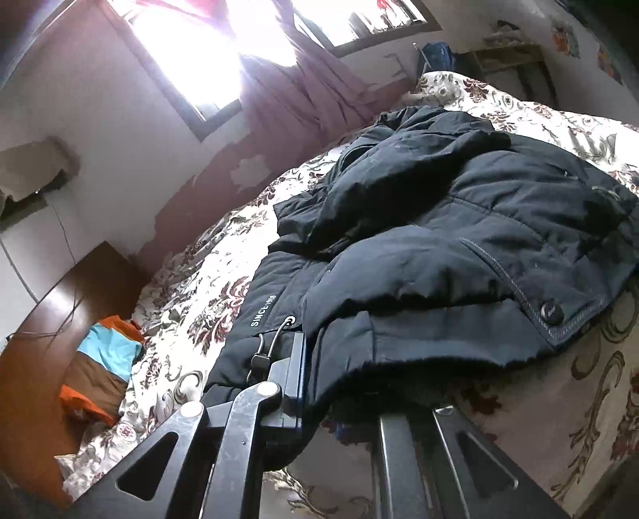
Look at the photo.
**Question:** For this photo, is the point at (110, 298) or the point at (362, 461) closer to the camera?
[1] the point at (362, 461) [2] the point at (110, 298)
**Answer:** [1]

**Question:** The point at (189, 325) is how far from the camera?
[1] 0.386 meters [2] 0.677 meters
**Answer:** [1]

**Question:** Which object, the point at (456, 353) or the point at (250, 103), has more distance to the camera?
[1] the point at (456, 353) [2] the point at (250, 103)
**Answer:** [2]

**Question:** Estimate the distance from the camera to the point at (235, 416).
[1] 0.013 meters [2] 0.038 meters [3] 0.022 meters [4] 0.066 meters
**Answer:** [4]

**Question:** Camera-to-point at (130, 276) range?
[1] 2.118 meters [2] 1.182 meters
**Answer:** [2]

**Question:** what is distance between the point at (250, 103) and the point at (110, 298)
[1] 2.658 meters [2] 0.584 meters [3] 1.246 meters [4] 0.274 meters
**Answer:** [3]

